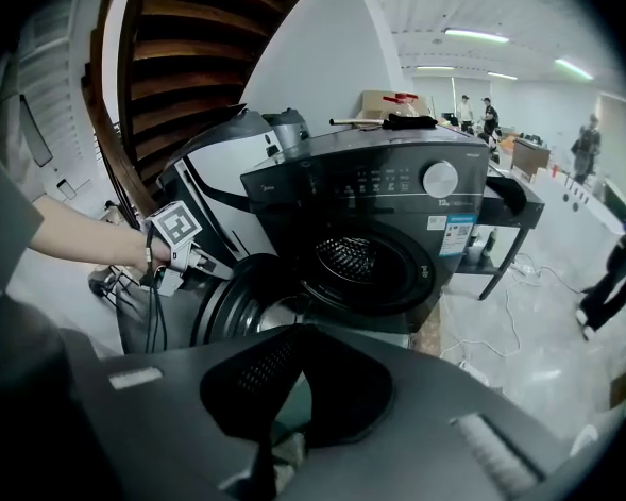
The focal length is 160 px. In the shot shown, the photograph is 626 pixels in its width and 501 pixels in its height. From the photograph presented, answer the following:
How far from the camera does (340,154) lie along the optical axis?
0.27 m

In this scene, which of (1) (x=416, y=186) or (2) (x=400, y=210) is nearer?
(1) (x=416, y=186)

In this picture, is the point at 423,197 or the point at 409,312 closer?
the point at 423,197

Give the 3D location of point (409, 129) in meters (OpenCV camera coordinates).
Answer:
(0.278, -0.341, 0.352)

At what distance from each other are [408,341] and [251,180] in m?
0.96

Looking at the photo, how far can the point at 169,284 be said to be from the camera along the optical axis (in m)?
0.22

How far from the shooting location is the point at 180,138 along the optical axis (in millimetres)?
1062

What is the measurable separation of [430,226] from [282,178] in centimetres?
34.5

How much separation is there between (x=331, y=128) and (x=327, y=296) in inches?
61.30

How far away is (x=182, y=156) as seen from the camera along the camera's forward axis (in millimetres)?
528

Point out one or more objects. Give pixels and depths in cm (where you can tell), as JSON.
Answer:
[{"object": "round dial", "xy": [441, 179], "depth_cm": 21.6}, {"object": "drum", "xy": [347, 257]}, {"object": "blue sticker", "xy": [452, 224], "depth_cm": 27.1}]

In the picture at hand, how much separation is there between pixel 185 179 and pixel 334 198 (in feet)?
2.40

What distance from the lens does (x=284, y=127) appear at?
101.2 centimetres

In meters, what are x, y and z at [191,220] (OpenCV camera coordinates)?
(-0.210, -0.051, 0.236)

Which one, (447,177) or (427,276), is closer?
(447,177)

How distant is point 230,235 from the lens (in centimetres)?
78.3

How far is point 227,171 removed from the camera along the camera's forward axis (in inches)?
23.16

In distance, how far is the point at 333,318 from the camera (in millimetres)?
796
